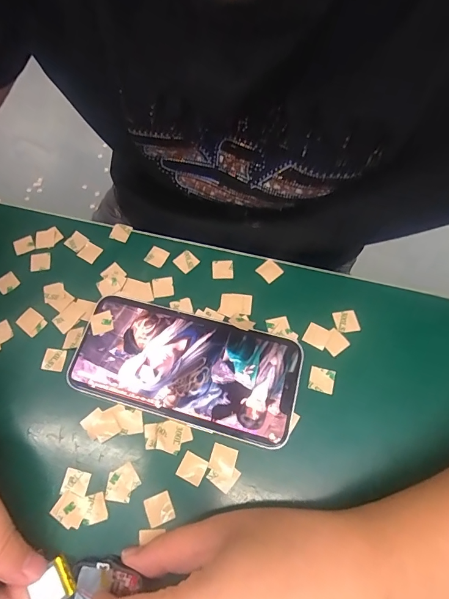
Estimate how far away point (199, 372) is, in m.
0.24
